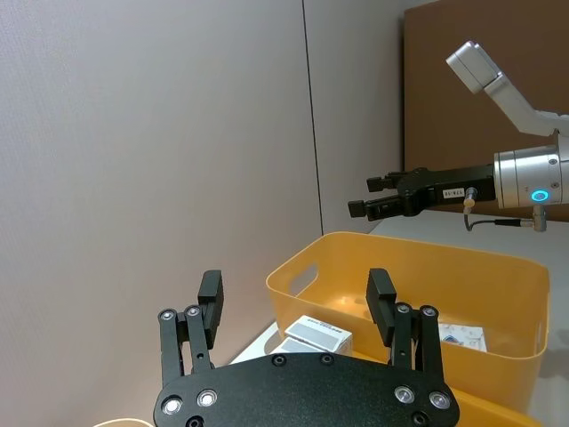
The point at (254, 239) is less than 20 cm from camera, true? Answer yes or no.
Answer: No
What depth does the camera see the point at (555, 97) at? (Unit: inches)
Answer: 28.3 in
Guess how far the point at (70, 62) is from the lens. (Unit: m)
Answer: 0.288 m
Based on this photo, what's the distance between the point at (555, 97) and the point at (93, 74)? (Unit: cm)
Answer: 84.9 cm
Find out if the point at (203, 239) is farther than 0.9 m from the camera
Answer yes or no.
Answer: No
